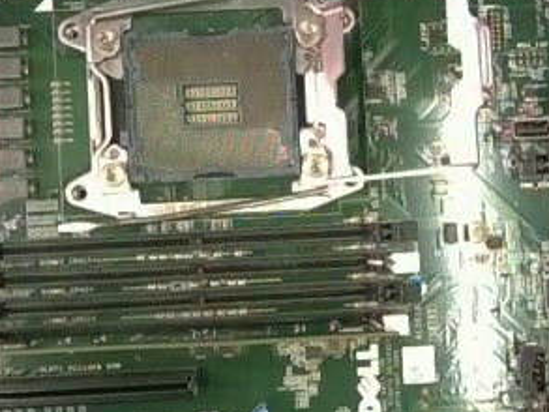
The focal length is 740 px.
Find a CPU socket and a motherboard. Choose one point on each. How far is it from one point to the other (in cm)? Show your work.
CPU socket: pixel (212, 107), depth ≈ 25.5 cm
Motherboard: pixel (188, 147), depth ≈ 25.5 cm
Gap across the image ≈ 1.6 cm
Depth gap = 25.5 − 25.5 = 0.0 cm
Straight-line distance = √(gap across the image² + depth gap²) = √(1.6² + 0.0²) = 1.6 cm
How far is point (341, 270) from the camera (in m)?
0.25
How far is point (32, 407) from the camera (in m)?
0.25
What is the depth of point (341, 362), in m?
0.26
